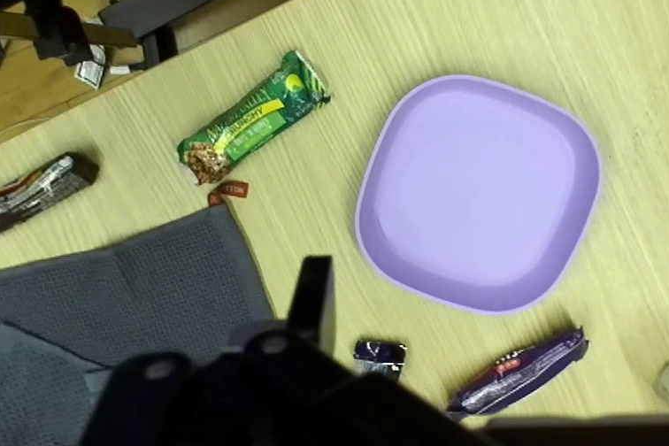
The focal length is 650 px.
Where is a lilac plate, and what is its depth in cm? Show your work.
Position in the image: (479, 196)
Opposite edges: (435, 300), (519, 90)
Apparent size = √((519 - 435)² + (300 - 90)²) = 226 px
True size ≈ 18.6 cm
Depth = focal length · true size / apparent size = 650 · 18.6 / 226 = 53.5 cm
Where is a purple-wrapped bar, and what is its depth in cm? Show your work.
Position in the image: (519, 373)
Opposite edges: (507, 355), (529, 395)
Apparent size = √((529 - 507)² + (395 - 355)²) = 46 px
True size ≈ 3.8 cm
Depth = focal length · true size / apparent size = 650 · 3.8 / 46 = 53.7 cm
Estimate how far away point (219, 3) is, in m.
1.225
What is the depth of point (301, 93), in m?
0.507
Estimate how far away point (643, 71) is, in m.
0.524
